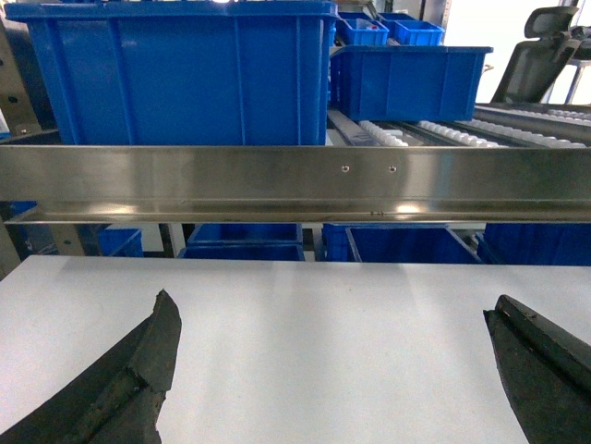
**gap between jaw tips and the bigger blue crate at [180, 75] (mm)? Answer in a sentence.**
The bigger blue crate at [180, 75] is located 409 mm from the end effector's fingertips.

